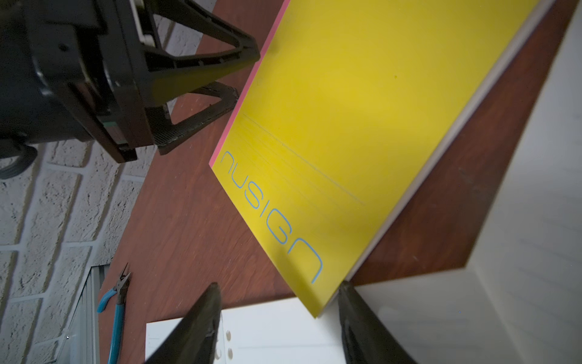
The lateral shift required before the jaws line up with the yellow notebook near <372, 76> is 4.2 centimeters to the right.
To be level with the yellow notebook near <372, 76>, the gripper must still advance 4.7 centimeters.
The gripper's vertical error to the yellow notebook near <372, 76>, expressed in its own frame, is 8.6 centimeters up.
